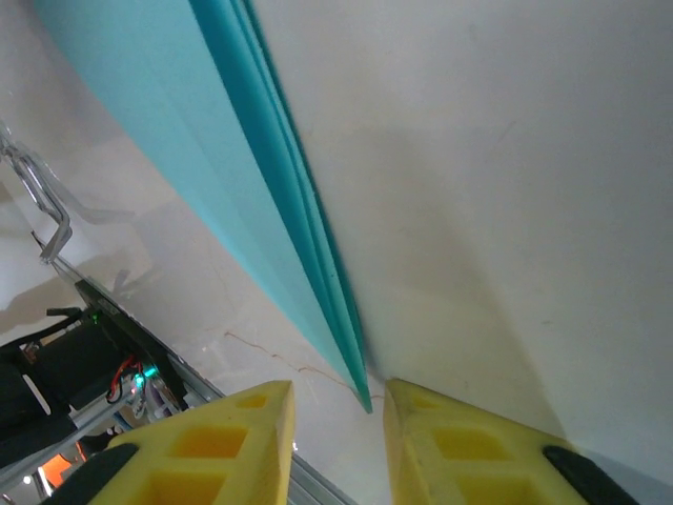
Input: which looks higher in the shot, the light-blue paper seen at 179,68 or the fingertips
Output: the light-blue paper seen at 179,68
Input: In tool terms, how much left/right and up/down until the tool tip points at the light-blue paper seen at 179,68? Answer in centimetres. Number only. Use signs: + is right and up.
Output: [-3.3, +6.8]
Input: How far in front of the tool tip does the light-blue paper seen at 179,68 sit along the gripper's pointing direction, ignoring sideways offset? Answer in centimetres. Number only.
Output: 2.2
